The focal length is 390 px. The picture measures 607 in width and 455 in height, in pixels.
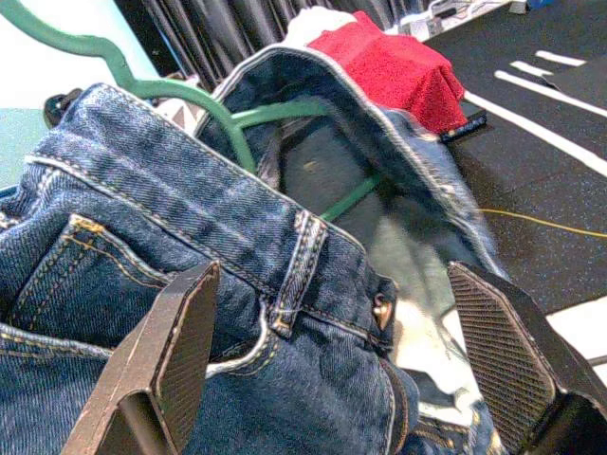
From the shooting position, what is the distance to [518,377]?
76 millimetres

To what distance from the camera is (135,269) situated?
0.356 ft

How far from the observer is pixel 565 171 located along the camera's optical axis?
110.3 centimetres

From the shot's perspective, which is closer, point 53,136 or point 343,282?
point 53,136

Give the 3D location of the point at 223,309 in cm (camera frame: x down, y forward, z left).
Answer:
(3.1, 12.8, 2.6)

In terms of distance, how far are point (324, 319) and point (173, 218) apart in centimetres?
7.8

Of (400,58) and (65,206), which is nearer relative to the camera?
(65,206)

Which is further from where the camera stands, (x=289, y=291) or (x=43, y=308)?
(x=289, y=291)

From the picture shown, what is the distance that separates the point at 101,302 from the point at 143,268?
0.021 meters

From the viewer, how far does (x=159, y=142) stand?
0.139m

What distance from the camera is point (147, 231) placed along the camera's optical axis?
11.5cm

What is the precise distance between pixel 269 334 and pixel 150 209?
66 millimetres

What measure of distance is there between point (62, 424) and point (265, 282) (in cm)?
7.6

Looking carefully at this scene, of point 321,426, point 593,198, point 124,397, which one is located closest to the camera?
point 124,397

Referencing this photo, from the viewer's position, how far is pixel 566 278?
2.819 feet

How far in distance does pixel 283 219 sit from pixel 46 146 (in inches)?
3.43

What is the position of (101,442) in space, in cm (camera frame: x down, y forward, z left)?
(3.9, 6.6, 3.5)

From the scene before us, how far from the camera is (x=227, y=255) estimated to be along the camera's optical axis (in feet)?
0.471

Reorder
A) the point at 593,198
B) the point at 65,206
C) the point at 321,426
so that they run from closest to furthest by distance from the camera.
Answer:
the point at 65,206, the point at 321,426, the point at 593,198

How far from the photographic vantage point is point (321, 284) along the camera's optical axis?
166 mm

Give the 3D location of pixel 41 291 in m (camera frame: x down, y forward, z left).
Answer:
(0.022, 0.111, 0.076)

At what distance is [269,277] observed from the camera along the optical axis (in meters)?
0.150

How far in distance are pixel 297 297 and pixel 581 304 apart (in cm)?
89.7
